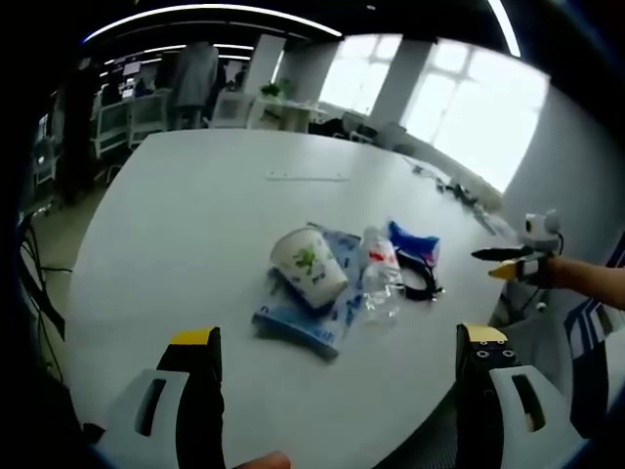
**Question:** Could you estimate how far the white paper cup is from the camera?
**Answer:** 229 millimetres.

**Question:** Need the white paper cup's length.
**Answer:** 91 millimetres.

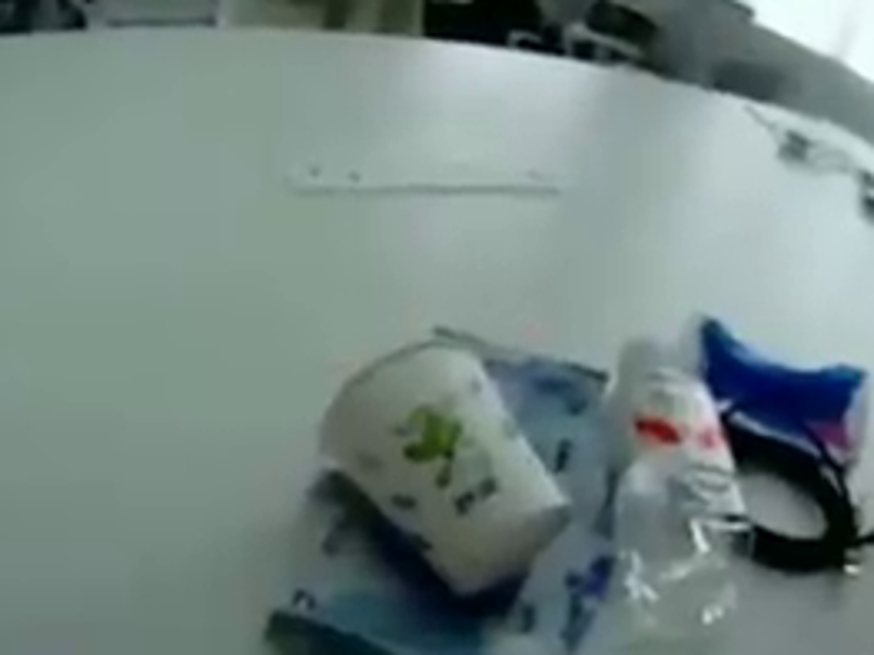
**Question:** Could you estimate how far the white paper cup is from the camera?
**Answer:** 250 millimetres.

